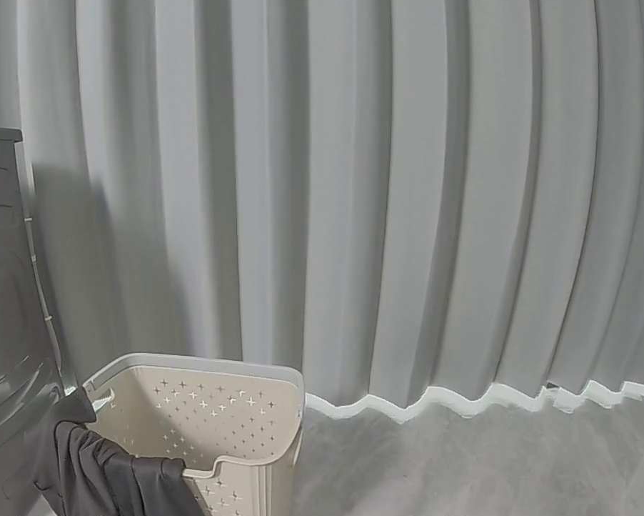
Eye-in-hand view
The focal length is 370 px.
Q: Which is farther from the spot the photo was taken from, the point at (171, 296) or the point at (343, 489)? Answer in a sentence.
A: Between the point at (171, 296) and the point at (343, 489), the one lying at greater depth is the point at (171, 296).
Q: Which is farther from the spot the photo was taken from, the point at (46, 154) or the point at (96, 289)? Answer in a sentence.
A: Between the point at (46, 154) and the point at (96, 289), the one lying at greater depth is the point at (96, 289).
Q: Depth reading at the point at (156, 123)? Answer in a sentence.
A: The depth of the point at (156, 123) is 93.2 centimeters.
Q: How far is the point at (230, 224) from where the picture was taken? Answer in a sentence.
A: Along the camera's viewing axis, the point at (230, 224) is 97.7 centimeters out.
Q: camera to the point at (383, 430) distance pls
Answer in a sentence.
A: From the viewpoint of this photo, the point at (383, 430) is 100.4 centimeters away.
